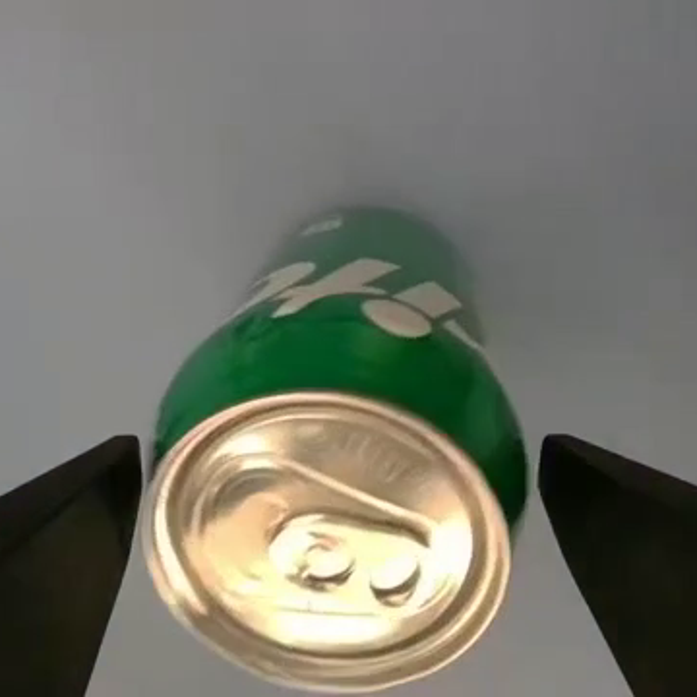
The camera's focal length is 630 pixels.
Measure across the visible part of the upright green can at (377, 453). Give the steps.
Real span ≈ 6.0 cm
Edges: (158, 420), (525, 476)
Apparent span = √((525 - 158)² + (476 - 420)²) = 371 px
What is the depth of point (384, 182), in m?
0.189
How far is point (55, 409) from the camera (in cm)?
24.2
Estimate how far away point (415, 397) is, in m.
0.091
